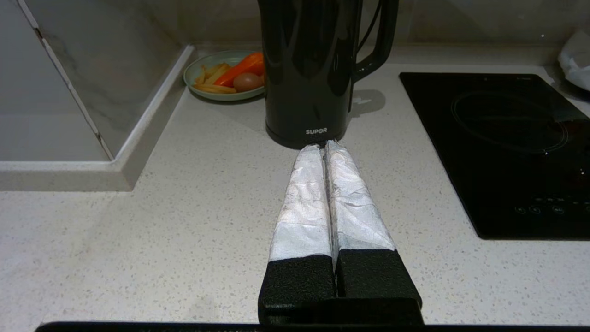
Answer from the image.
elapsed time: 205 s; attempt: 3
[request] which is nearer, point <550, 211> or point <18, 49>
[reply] point <18, 49>
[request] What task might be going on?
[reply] possibly reaching for the kettle
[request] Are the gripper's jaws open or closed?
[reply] closed or nearly closed
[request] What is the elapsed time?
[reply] 205 s
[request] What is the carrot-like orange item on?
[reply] It is on a plate with other food items.
